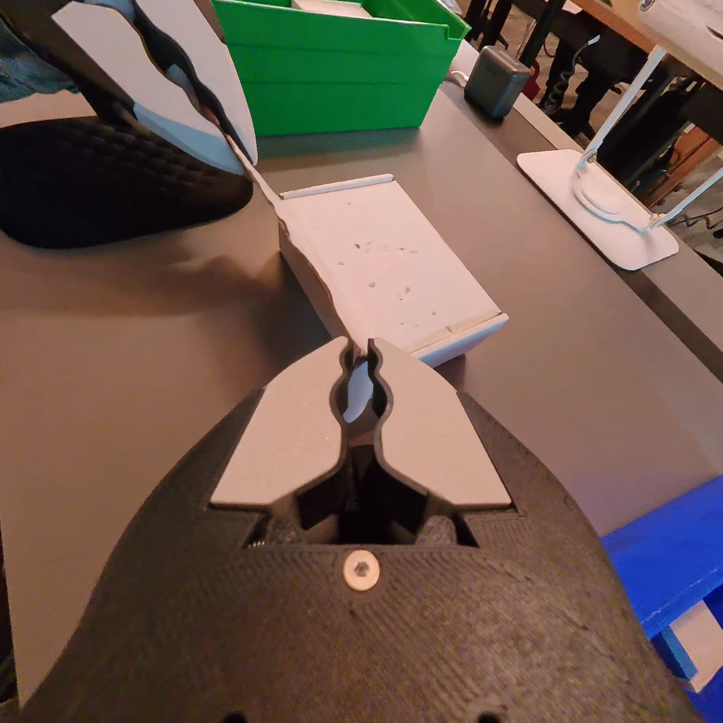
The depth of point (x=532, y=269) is 33.4 cm.
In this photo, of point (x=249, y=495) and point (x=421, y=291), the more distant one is point (x=421, y=291).
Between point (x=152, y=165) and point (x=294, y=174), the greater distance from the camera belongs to point (x=294, y=174).
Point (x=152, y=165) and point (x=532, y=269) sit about 37.3 cm from each other.
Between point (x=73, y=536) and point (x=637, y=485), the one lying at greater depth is point (x=637, y=485).
